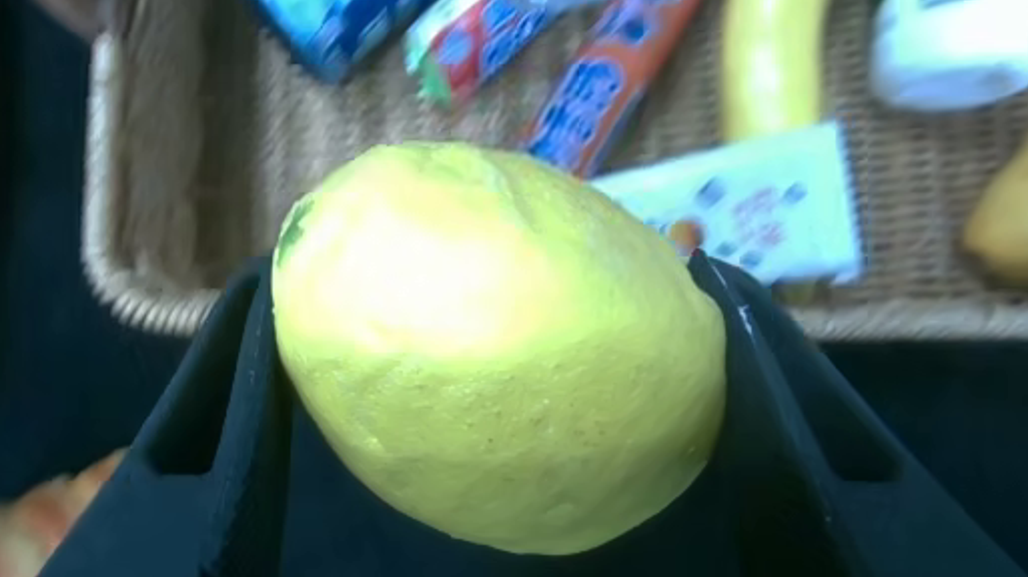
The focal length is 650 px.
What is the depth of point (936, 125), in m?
0.256
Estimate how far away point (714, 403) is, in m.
0.100
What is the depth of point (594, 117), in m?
0.223
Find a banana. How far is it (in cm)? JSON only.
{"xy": [782, 27], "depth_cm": 21.8}
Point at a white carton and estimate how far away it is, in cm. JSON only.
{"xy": [752, 207], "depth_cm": 18.9}
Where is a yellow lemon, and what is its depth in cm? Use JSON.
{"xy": [501, 347], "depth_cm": 8.3}
